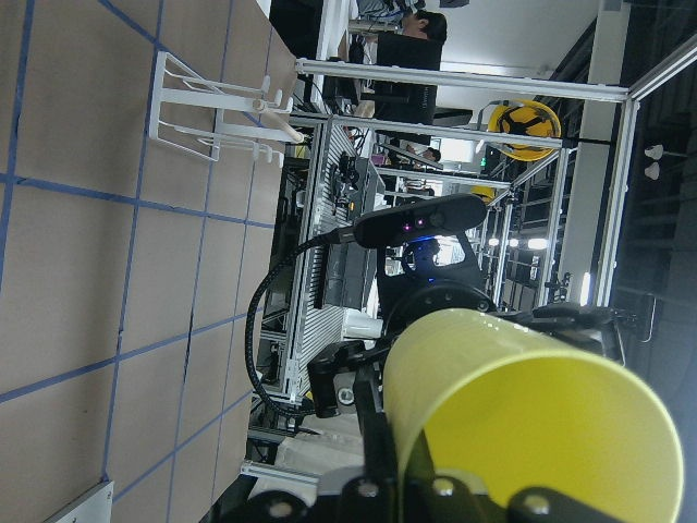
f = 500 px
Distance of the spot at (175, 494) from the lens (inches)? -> It's about 41.6 inches away.
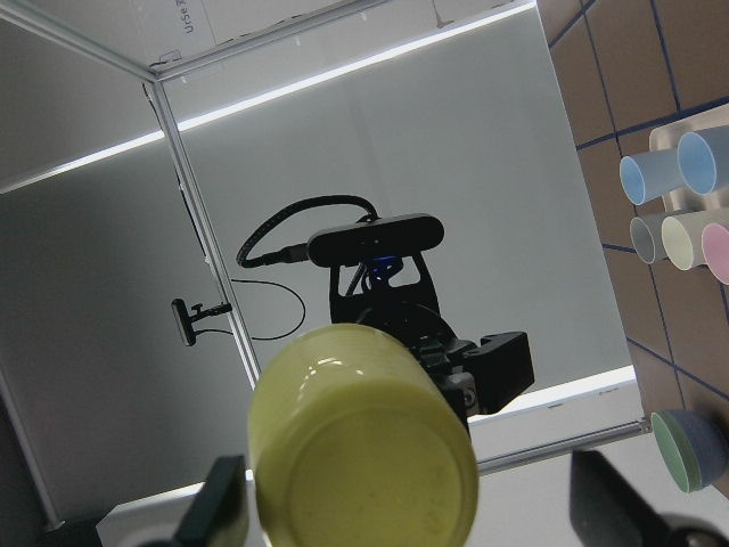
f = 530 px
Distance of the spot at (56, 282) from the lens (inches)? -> It's about 104.4 inches away.
